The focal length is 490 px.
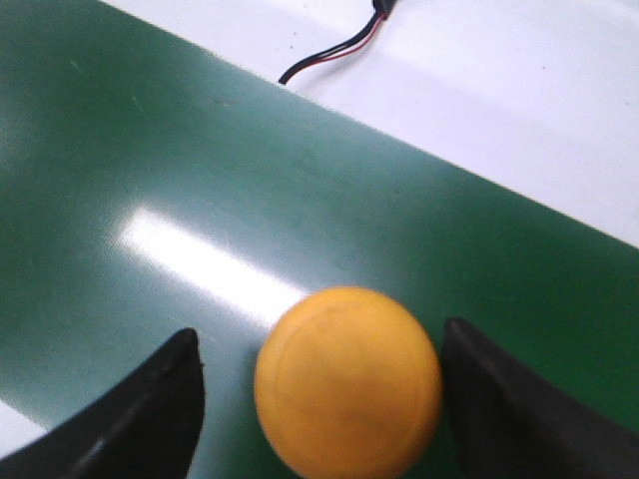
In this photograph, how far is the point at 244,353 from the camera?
6.74 inches

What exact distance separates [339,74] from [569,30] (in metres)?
0.130

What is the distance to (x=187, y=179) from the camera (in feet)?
0.613

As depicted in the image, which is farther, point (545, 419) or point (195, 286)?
point (195, 286)

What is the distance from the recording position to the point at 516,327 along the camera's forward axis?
0.558 ft

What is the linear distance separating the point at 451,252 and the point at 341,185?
1.85 inches

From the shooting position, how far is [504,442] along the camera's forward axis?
84mm

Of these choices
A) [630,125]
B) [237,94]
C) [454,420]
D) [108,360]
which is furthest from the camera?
[630,125]

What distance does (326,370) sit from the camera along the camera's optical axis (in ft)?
0.375

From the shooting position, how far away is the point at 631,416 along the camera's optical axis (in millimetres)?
162

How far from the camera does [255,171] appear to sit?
0.612 feet

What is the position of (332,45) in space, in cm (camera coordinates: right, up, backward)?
(0.9, 10.3, -27.8)

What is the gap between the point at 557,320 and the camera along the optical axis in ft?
0.557

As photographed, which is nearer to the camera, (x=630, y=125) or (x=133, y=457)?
(x=133, y=457)

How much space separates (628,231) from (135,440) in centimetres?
25.3

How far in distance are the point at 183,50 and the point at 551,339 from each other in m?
0.175

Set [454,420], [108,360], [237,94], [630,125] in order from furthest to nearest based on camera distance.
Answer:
1. [630,125]
2. [237,94]
3. [108,360]
4. [454,420]

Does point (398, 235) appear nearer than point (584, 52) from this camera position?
Yes

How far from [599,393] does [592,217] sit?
4.51 inches

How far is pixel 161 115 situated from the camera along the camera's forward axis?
0.194 m

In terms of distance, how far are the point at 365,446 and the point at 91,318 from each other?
114mm

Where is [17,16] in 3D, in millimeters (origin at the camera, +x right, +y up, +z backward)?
(-125, 89, -207)

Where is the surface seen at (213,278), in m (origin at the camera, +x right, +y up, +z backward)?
(-0.037, -0.018, -0.178)
